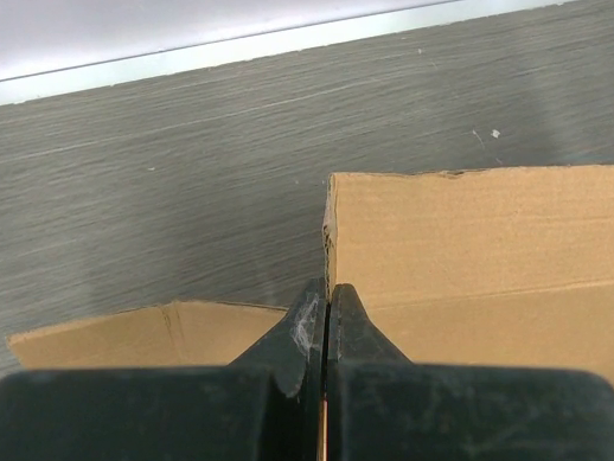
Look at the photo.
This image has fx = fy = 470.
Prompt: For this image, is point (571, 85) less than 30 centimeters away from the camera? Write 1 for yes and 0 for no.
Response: 0

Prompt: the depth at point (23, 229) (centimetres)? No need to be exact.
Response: 34

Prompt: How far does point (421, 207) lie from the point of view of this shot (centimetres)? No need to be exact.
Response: 16

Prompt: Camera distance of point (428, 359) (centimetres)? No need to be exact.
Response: 23

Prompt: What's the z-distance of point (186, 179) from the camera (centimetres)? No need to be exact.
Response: 36

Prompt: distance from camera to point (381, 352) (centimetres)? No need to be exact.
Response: 9

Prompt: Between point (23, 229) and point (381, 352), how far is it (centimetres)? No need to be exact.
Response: 33

